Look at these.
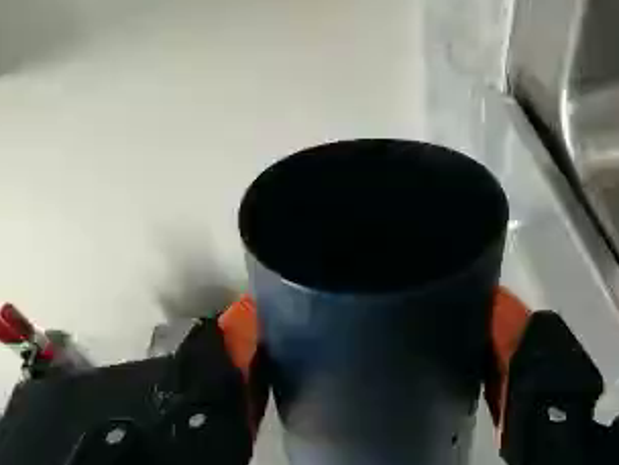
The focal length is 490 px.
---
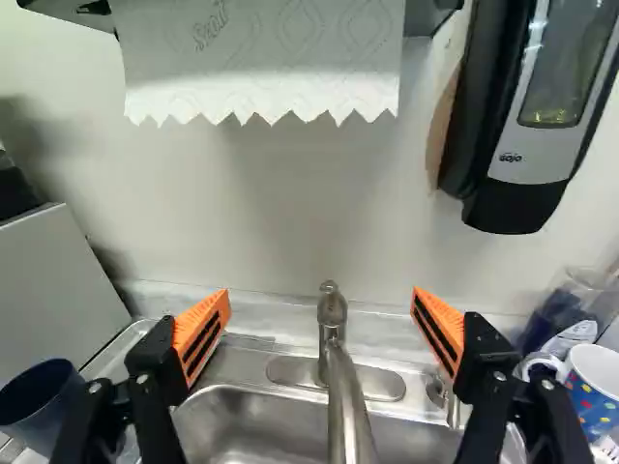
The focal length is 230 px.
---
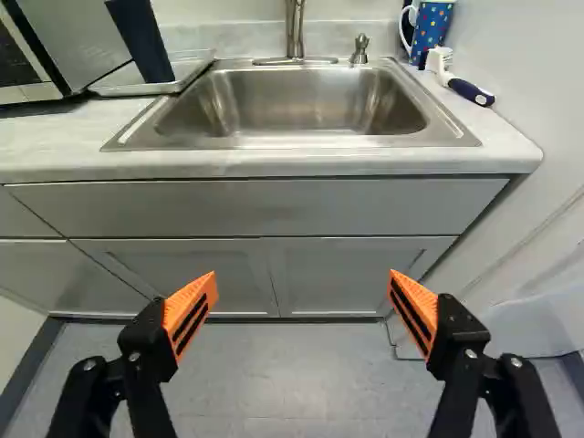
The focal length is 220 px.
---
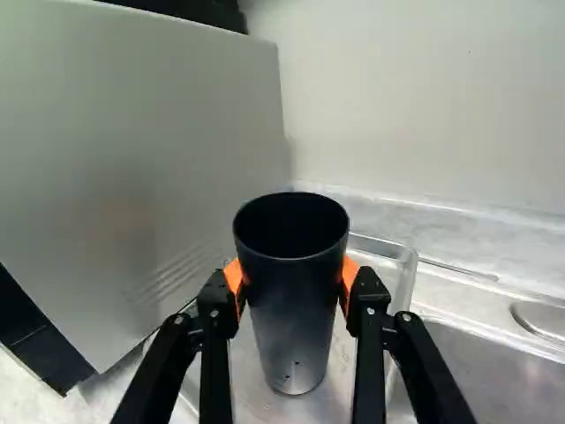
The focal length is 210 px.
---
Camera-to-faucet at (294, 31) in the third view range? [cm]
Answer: Estimated at 54.6 cm.
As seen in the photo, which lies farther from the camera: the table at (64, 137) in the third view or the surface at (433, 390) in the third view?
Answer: That's the surface at (433, 390) in the third view.
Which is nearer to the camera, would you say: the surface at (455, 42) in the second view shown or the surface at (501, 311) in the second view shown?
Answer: The surface at (455, 42) in the second view shown, by the look of it.
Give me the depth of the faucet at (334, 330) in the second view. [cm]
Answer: That's 34.8 cm.
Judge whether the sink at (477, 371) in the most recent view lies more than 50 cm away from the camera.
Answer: No.
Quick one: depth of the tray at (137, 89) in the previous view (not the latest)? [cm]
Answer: Close to 45.2 cm.
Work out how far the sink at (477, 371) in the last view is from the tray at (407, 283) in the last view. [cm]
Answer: roughly 11.9 cm
